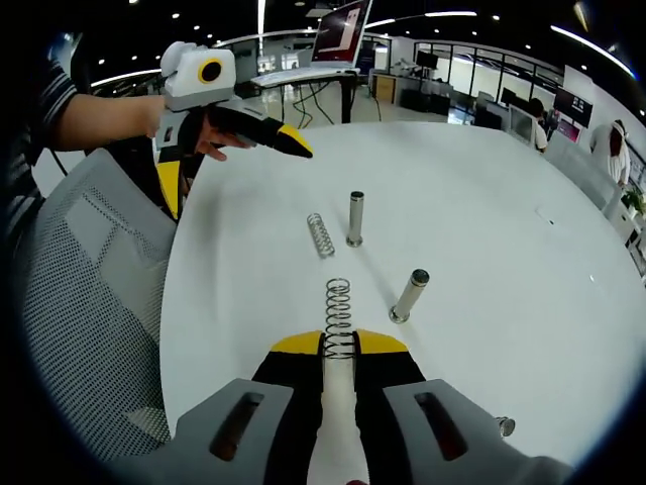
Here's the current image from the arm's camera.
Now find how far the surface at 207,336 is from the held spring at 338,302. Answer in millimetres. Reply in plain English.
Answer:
About 119 millimetres.
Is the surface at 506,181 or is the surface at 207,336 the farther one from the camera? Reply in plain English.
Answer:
The surface at 506,181 is further.
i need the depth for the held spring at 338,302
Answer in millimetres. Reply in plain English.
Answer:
Depth: 172 millimetres.
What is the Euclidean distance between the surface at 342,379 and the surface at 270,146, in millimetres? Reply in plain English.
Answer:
Estimated: 234 millimetres.
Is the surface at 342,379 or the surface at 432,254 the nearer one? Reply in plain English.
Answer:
Should be the surface at 342,379.
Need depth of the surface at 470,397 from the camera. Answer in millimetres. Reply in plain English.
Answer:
It's roughly 102 millimetres from the lens.
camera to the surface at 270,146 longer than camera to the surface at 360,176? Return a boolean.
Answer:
false
